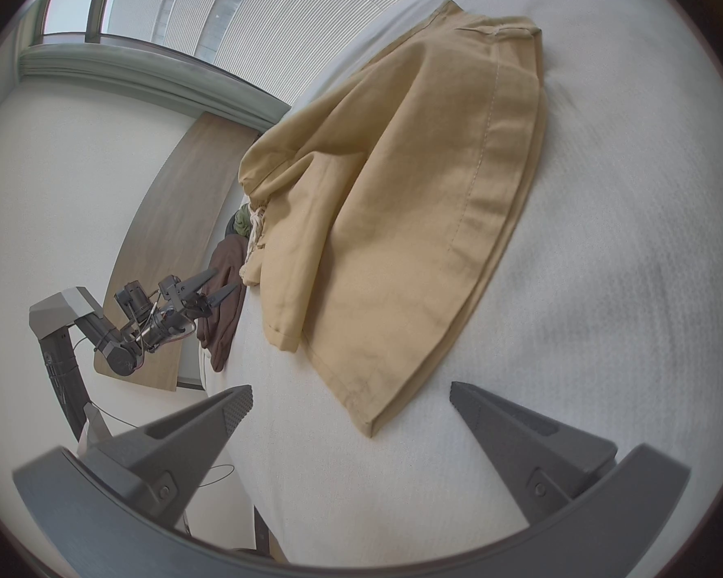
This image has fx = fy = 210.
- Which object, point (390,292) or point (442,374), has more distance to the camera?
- point (390,292)
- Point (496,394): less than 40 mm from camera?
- no
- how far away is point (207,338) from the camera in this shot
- approximately 428 mm
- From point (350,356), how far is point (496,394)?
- approximately 83 mm
